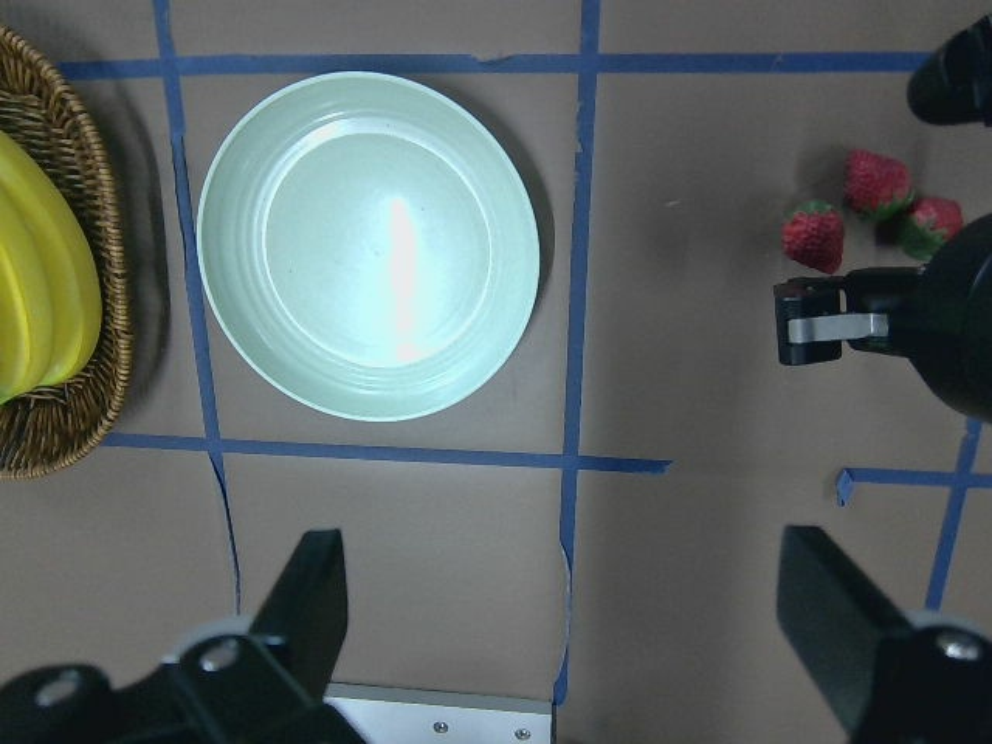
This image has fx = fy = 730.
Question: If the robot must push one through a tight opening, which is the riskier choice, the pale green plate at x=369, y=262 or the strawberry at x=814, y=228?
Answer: the pale green plate

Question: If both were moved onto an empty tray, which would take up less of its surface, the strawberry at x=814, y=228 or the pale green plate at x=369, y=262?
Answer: the strawberry

